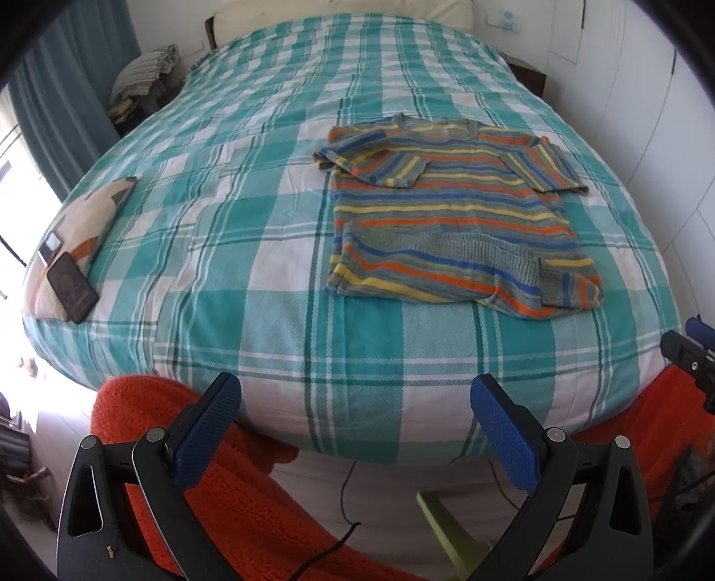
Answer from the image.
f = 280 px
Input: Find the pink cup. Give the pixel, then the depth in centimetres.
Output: I don't see a pink cup.
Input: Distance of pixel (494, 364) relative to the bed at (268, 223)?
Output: About 34.3 centimetres, straight-line.
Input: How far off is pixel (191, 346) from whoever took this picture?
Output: I'd say 30.0 centimetres.
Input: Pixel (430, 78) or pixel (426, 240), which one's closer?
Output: Pixel (426, 240) is closer to the camera.
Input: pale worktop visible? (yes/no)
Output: No.
